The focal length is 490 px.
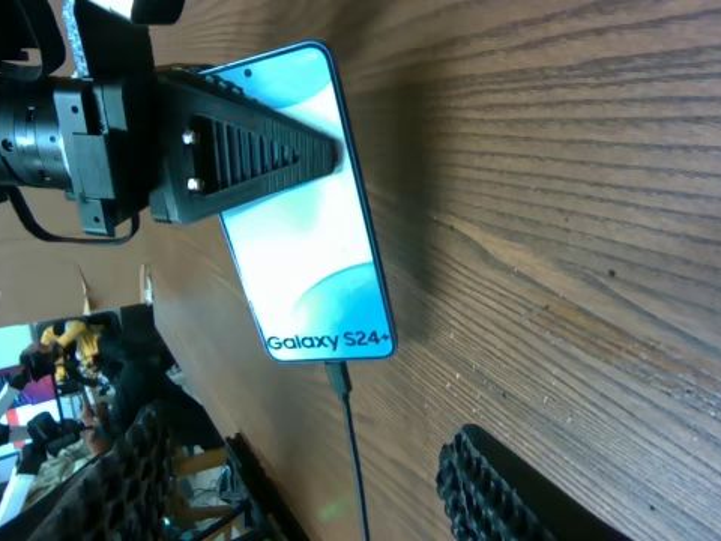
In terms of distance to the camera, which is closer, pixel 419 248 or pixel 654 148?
pixel 654 148

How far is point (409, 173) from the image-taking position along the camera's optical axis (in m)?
0.28

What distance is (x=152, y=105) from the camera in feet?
0.63

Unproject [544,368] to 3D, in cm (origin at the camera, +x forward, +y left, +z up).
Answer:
(23.1, -8.4, -4.5)

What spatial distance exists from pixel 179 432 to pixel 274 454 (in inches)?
58.33

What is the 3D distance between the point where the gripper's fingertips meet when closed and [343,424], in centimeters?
30.3

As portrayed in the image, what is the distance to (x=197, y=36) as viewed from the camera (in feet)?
1.63

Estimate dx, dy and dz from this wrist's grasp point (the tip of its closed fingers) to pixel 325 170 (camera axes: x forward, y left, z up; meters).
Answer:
(0.119, 0.008, 0.078)

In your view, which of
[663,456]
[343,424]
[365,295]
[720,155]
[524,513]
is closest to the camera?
[524,513]

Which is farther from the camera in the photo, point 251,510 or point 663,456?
point 251,510

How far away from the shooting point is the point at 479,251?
0.820ft

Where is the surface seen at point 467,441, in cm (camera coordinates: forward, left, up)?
(8.9, -1.9, -3.1)

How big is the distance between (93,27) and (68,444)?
158.1 cm

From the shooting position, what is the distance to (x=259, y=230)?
0.24 meters

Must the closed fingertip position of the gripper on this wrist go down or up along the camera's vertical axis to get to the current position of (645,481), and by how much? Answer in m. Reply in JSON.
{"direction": "down", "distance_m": 0.050}

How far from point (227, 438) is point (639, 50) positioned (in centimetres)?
56.3

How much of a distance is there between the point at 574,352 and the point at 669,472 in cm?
5.4

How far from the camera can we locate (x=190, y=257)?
645mm

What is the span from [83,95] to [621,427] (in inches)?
9.79

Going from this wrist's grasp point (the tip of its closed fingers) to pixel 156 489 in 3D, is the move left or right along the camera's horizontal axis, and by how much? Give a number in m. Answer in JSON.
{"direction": "left", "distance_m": 0.026}

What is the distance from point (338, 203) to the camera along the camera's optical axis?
0.23 meters

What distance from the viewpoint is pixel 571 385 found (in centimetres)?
22.1

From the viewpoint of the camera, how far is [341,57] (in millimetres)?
311

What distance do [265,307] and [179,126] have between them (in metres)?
0.10

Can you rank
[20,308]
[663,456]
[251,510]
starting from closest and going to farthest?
[663,456] → [251,510] → [20,308]

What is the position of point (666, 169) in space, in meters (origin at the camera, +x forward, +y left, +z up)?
(0.178, -0.106, 0.035)

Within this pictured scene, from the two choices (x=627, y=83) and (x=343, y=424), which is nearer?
(x=627, y=83)
